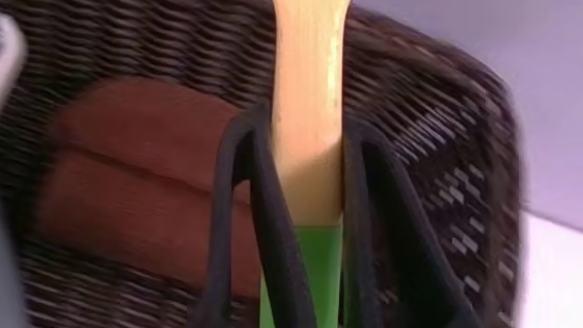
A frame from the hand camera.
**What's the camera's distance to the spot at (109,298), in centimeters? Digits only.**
29

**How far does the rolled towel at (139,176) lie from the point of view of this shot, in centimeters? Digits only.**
24

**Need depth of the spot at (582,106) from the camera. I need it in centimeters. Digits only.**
30

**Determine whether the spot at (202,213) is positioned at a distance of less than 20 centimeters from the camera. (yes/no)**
no

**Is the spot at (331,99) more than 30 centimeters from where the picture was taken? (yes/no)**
no

